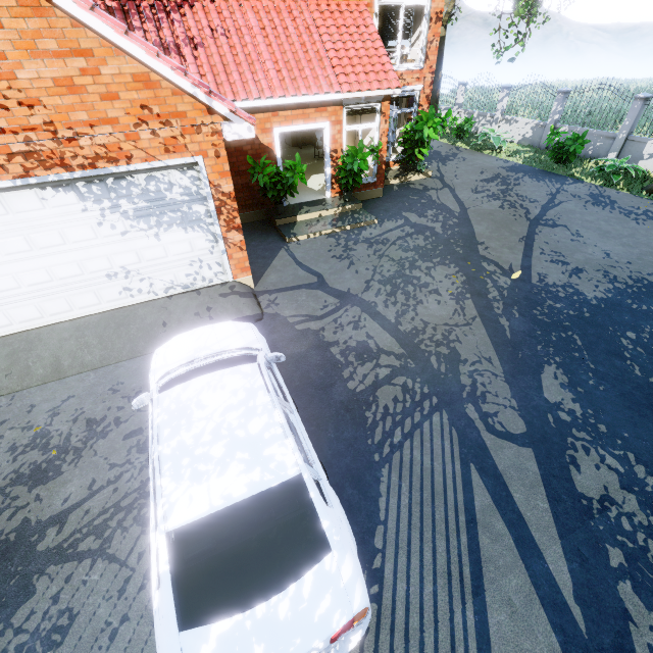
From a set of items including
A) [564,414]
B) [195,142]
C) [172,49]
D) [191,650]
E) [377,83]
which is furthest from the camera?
[377,83]

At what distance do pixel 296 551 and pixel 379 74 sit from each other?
11.9 metres

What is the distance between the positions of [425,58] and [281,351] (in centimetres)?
1265

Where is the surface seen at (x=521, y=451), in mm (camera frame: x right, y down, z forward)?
(2649, 1694, 4426)

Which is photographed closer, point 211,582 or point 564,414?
point 211,582

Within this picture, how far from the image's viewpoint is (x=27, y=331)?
6203mm

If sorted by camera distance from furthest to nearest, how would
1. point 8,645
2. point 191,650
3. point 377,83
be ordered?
1. point 377,83
2. point 8,645
3. point 191,650

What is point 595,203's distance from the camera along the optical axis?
36.2 feet

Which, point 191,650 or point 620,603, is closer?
point 191,650

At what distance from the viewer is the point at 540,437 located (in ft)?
15.0

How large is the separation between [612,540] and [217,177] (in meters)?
7.67

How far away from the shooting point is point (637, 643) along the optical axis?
2.99 m

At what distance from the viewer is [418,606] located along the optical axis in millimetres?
3234

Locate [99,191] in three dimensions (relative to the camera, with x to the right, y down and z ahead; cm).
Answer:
(-384, -229, 552)

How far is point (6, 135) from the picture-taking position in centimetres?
462

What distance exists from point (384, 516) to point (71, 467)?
4.20 metres

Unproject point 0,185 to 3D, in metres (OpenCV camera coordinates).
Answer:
(-4.87, -2.11, 4.88)

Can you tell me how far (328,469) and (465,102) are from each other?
111 ft

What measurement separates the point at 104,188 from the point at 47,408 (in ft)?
12.2

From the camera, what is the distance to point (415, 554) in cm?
357

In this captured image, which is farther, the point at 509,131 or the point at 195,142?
the point at 509,131

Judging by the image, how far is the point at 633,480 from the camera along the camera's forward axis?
4.09 m

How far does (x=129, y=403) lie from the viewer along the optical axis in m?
5.25
